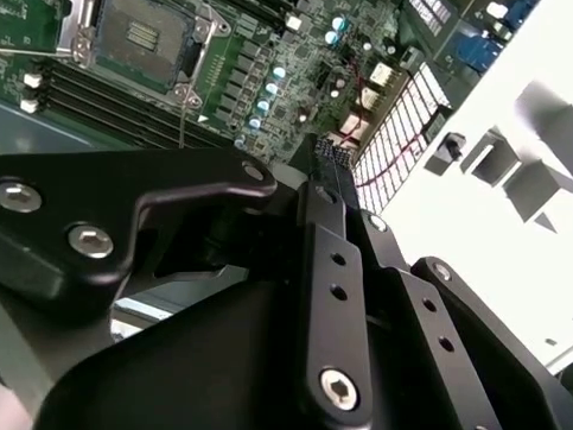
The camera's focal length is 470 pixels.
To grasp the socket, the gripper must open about 2.2 inches.
